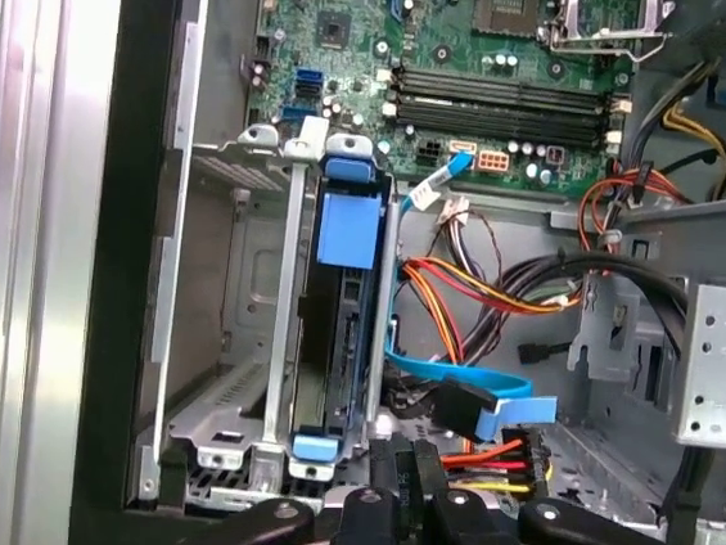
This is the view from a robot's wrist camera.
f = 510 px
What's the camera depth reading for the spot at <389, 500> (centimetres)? Looks like 11cm.
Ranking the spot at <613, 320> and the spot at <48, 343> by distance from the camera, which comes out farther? That would be the spot at <48, 343>.
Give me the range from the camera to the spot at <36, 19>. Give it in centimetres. 35cm, roughly.
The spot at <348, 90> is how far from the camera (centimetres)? The spot at <348, 90> sits about 33cm away.
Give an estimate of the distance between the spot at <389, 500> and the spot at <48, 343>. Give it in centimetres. Around 34cm, point to point.
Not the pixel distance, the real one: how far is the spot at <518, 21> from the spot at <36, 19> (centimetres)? My estimate is 33cm.
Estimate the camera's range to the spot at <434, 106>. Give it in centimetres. That's 32cm.
